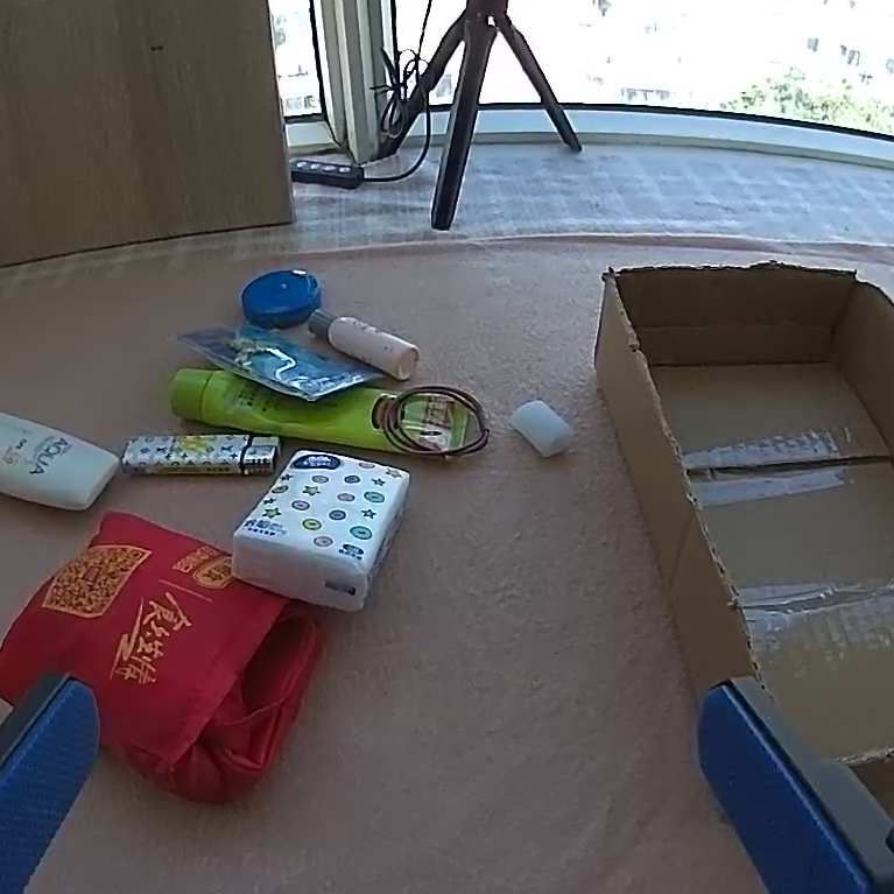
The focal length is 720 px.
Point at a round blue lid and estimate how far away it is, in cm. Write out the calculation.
Pixel: (282, 300)
Edge pixels: (240, 299), (322, 299)
Size in the image = 322 − 240 = 82 px
True size ≈ 5.2 cm
Depth = focal length × true size / size in the image = 720 × 5.2 / 82 = 45.7 cm
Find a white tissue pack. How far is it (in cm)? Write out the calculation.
Pixel: (323, 521)
Edge pixels: (255, 503), (387, 547)
Size in the image = √((387 − 255)² + (547 − 503)²) = 139 px
True size ≈ 5.6 cm
Depth = focal length × true size / size in the image = 720 × 5.6 / 139 = 29.0 cm
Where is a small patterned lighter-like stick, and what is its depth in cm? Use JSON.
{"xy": [201, 453], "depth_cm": 35.6}
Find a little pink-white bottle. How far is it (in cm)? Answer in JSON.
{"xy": [375, 343], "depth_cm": 39.3}
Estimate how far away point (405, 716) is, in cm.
26.9
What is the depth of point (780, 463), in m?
0.333
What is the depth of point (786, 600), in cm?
28.2
